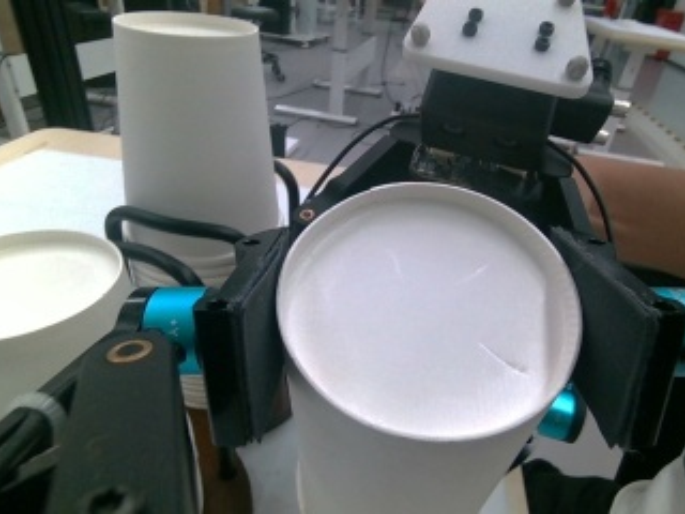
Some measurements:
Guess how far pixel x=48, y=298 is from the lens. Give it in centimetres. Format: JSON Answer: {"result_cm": 13.3}
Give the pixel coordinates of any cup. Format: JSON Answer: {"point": [427, 322]}
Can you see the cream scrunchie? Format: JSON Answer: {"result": false}
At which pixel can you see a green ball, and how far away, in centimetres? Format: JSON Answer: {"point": null, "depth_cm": null}
